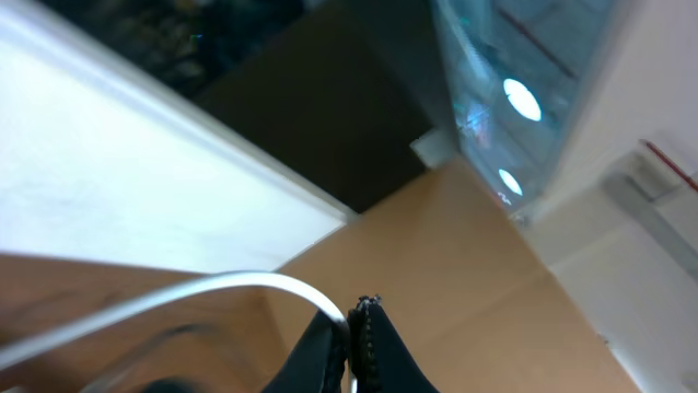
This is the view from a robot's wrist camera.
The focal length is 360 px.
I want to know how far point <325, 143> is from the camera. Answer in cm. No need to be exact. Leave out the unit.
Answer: 85
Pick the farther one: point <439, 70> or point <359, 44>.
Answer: point <439, 70>
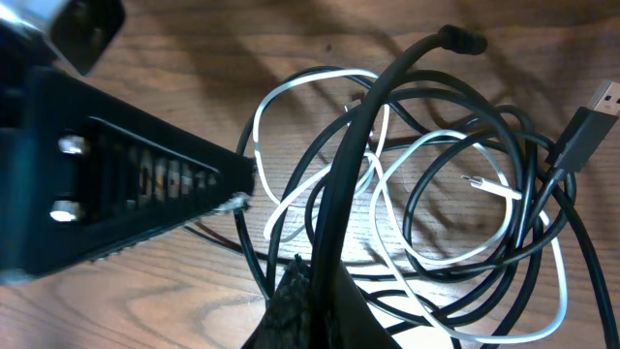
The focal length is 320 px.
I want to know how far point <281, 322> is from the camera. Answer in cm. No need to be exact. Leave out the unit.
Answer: 6
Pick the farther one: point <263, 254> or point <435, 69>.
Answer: point <263, 254>
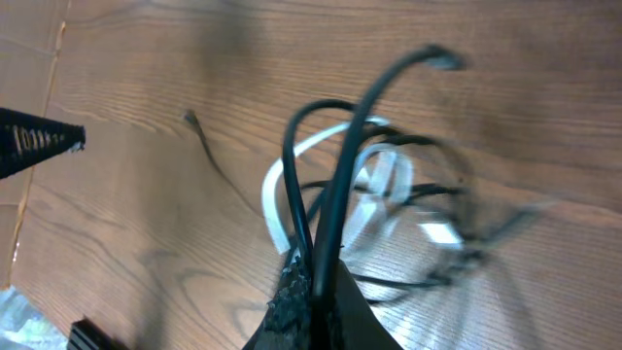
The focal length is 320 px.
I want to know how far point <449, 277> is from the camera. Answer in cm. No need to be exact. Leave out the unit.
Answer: 31
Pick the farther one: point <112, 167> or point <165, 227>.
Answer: point <112, 167>
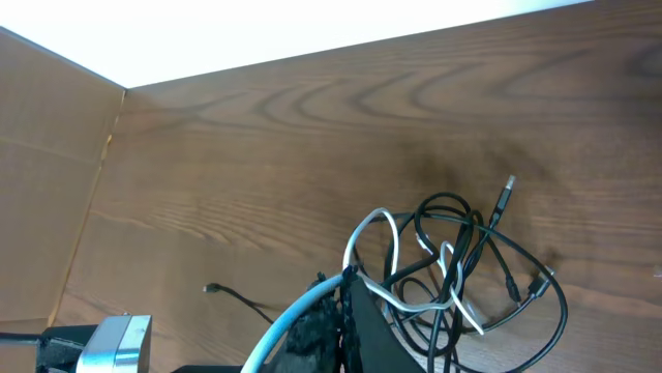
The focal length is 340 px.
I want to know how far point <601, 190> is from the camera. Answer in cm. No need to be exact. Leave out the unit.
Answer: 34
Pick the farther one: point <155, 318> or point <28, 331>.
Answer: point <28, 331>
